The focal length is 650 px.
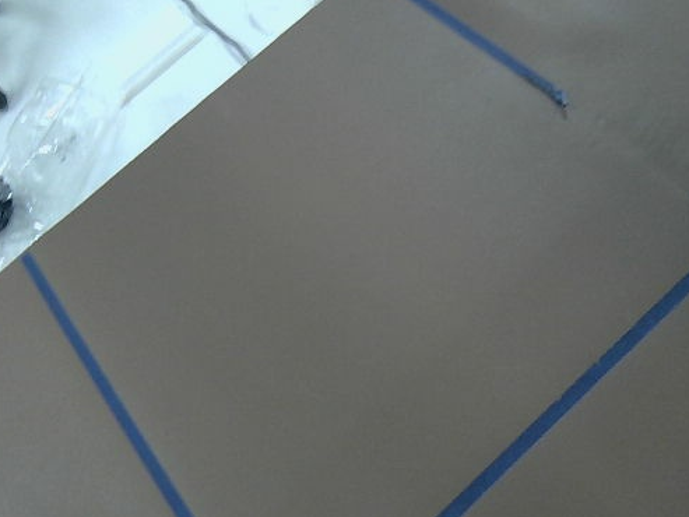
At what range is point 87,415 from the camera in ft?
1.596

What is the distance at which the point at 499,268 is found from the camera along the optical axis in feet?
1.486

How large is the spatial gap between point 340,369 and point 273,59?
29.7 cm

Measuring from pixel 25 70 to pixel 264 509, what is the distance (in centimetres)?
67.8

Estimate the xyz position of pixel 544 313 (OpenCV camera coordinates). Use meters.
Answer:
(0.134, 0.037, 0.432)

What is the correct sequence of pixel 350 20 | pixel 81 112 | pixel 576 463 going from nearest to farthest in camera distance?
pixel 576 463
pixel 350 20
pixel 81 112

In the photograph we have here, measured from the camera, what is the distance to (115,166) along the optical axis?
72.8 cm

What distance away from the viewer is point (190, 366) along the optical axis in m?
0.482

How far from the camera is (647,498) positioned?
370 mm

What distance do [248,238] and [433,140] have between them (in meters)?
0.165

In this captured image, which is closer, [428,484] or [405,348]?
[428,484]

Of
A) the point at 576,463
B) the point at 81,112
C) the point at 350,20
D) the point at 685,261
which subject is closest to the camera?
the point at 576,463

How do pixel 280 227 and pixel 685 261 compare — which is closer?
pixel 685 261

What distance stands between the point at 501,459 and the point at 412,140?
25.2 centimetres

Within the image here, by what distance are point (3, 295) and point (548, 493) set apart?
0.458 m

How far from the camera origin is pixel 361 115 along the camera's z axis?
1.770ft

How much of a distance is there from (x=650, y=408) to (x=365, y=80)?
1.108 ft

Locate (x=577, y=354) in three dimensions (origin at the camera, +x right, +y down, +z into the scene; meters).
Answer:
(0.151, 0.062, 0.415)

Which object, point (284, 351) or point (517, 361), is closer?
point (517, 361)

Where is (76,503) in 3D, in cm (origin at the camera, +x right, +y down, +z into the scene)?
(-19.0, 17.4, 45.9)

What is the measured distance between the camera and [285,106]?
564 millimetres

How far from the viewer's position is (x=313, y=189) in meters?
0.521

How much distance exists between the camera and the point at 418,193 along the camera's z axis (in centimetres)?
49.6
